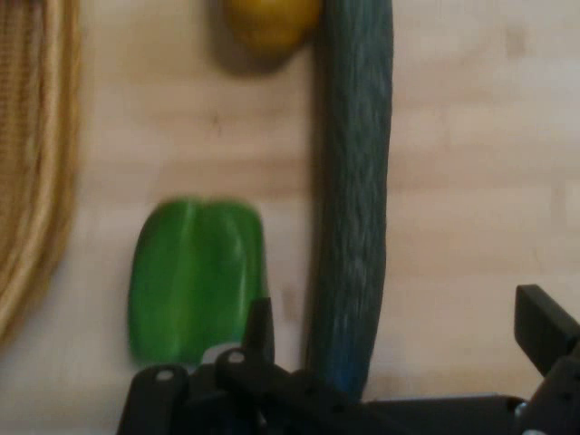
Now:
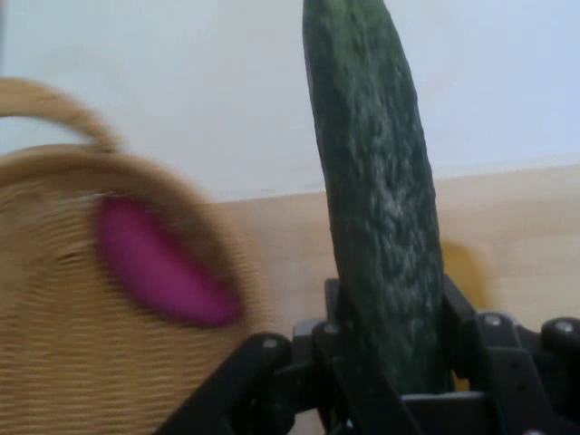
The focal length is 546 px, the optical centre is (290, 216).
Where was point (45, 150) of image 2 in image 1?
out of view
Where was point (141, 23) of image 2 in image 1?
out of view
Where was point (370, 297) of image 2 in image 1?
moved
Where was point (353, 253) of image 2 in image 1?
moved
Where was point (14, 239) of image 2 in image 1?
out of view
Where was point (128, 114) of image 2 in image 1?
out of view
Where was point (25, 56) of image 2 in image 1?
out of view
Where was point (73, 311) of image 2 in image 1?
out of view
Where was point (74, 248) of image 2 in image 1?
out of view
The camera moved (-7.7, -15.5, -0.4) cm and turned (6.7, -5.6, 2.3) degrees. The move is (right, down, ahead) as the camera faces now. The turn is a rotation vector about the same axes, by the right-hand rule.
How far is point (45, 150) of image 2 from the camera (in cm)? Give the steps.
Match in image 1: out of view, so can't triangulate
Depth by eye ≈ 33.8 cm
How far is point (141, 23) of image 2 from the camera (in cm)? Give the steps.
Match in image 1: out of view, so can't triangulate
Depth by eye ≈ 45.8 cm
